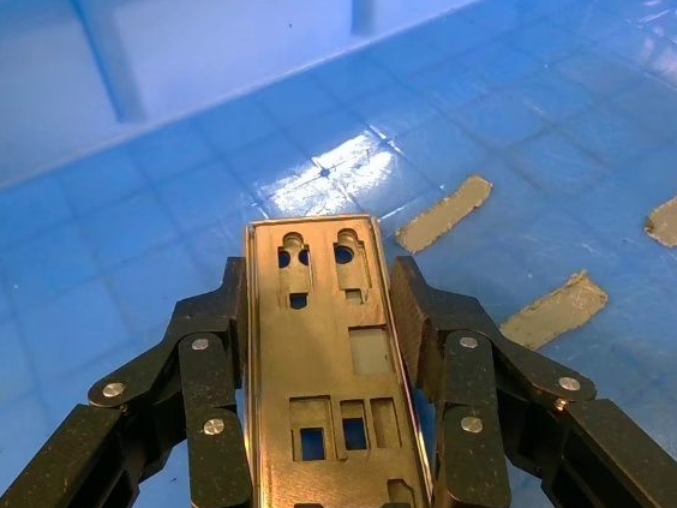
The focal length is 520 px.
distance from camera to the tray floor located at x=13, y=329?
Maybe 16.3 centimeters.
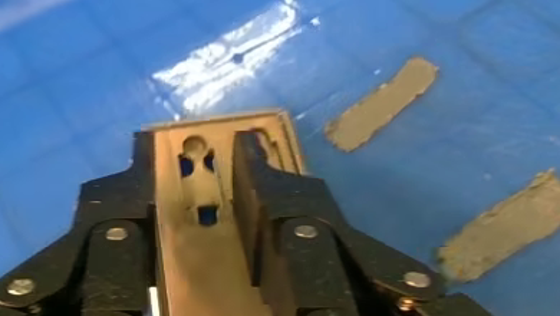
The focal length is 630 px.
distance from camera to the spot at pixel x=131, y=88?
Maybe 20.7 centimeters.
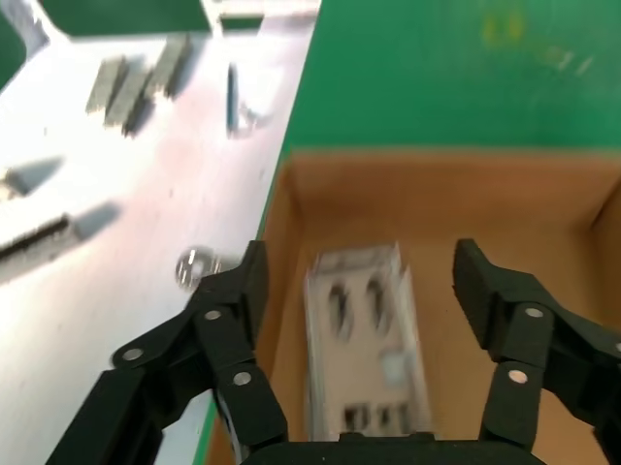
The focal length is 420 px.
distance from camera to the box located at x=501, y=193?
Maybe 22.9 centimeters.
